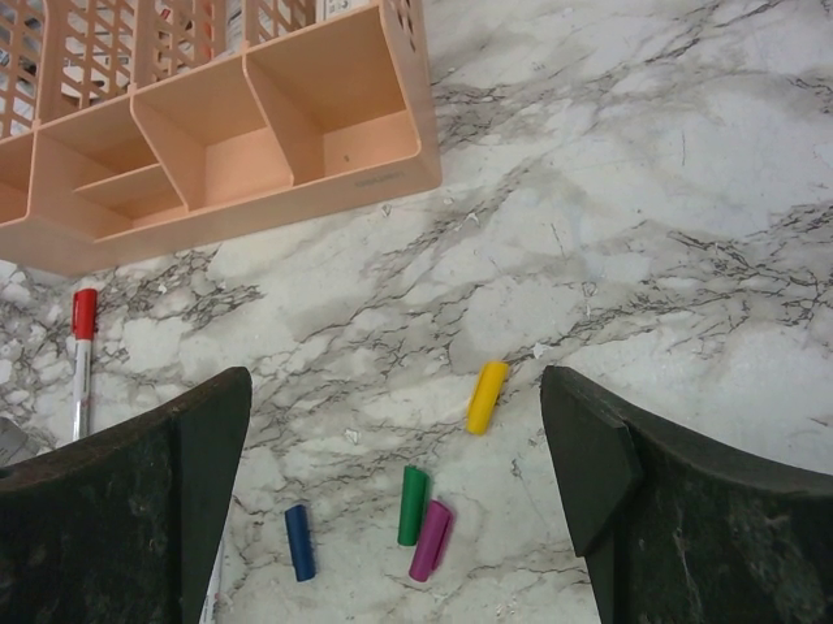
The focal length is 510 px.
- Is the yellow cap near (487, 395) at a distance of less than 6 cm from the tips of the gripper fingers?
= nope
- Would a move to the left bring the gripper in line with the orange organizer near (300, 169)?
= yep
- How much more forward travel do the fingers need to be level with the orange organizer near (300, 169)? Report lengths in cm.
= 19.2
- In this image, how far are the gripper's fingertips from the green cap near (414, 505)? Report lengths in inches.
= 6.2
